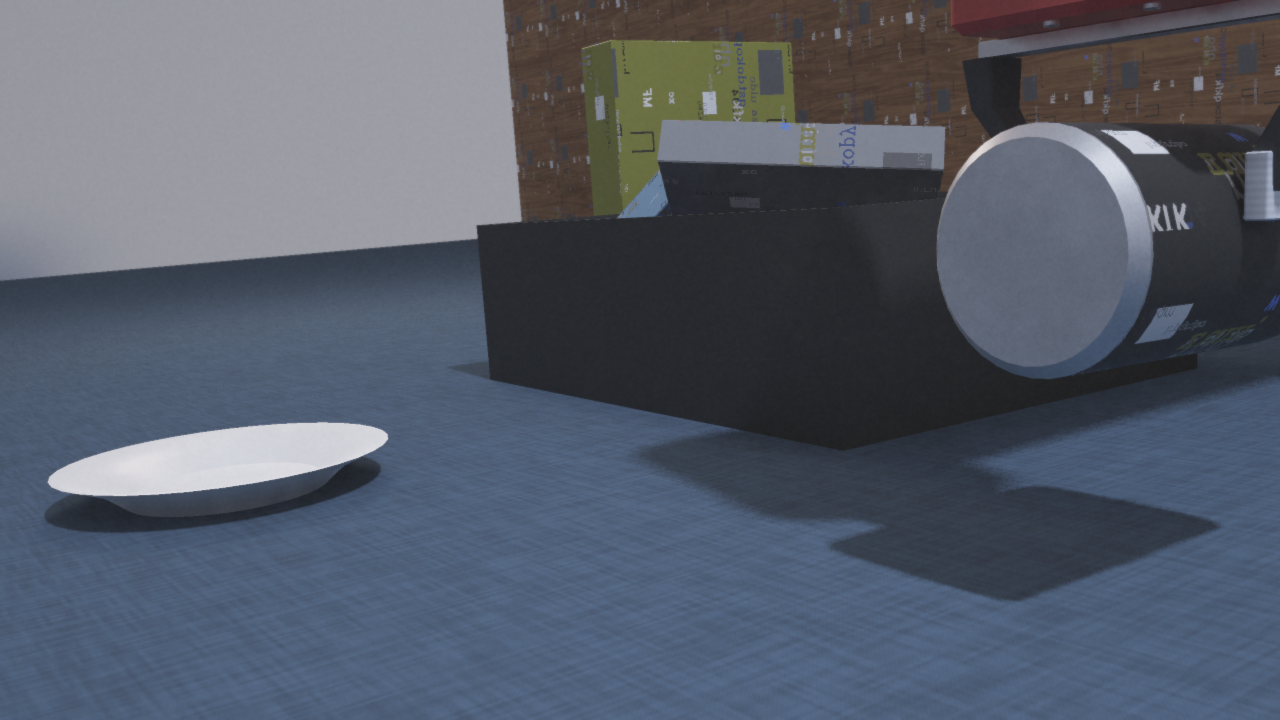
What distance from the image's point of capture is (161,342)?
144.4 cm

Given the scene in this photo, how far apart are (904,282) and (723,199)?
0.218 m

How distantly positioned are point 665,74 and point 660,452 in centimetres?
55.0

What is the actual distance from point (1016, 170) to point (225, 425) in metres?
0.609

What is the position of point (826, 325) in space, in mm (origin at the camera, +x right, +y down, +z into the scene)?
(92, -17, 589)

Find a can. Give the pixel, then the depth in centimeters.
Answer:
(1107,246), 32.0 centimeters

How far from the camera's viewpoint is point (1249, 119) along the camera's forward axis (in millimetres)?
2857

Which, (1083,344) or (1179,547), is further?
(1179,547)

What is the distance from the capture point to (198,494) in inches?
20.75

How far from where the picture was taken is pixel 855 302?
23.13 inches

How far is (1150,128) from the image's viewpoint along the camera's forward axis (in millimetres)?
348

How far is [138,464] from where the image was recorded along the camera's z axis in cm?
62.5

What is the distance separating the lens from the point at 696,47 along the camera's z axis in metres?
1.090

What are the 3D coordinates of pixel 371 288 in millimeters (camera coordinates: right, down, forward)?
(-506, -135, 2238)

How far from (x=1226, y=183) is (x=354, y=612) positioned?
0.303m

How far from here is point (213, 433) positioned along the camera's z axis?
2.187ft

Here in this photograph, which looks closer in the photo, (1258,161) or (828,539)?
(1258,161)

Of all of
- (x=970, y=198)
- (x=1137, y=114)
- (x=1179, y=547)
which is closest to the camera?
(x=970, y=198)
